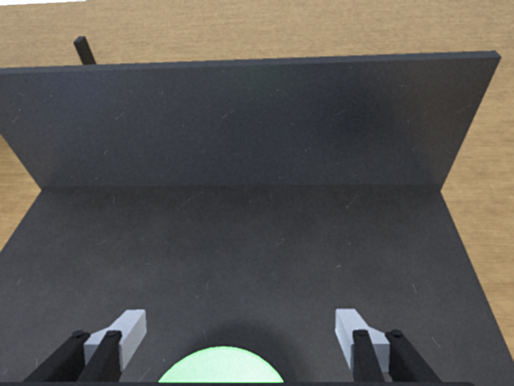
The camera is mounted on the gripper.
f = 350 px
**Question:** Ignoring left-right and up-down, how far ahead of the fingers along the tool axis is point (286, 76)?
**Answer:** Around 35.7 cm to go.

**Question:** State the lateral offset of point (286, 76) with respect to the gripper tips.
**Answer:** 4.5 cm to the right, approximately.

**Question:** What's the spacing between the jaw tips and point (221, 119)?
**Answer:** 42.8 cm.

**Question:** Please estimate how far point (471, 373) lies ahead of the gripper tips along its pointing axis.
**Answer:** I'd say 22.1 cm.

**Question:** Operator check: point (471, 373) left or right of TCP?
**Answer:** That's right.

